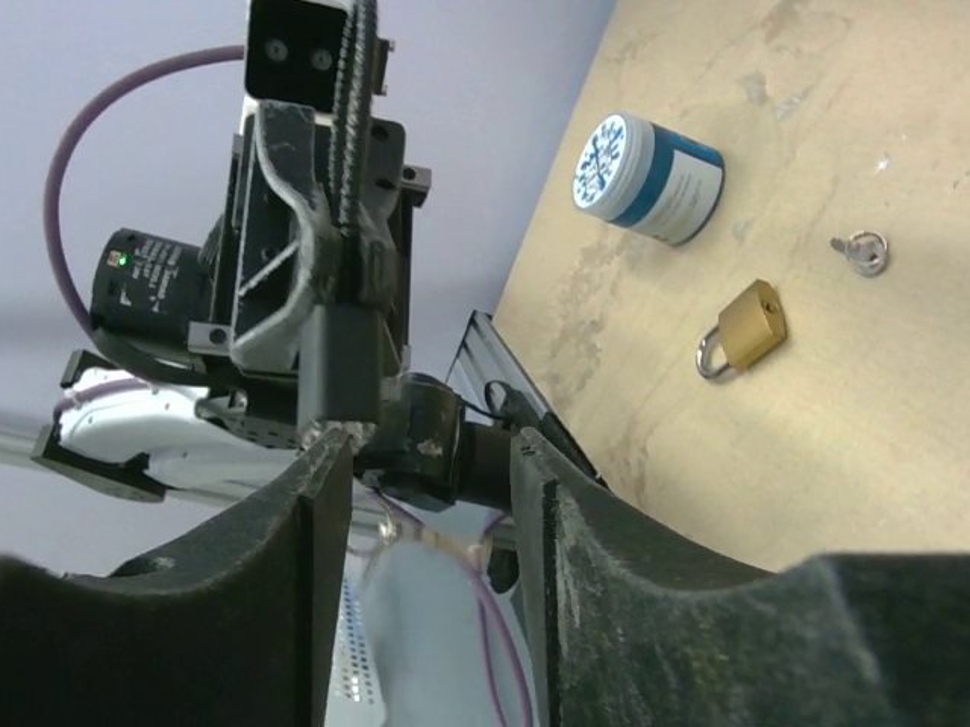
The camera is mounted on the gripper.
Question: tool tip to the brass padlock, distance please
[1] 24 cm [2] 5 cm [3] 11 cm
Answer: [1]

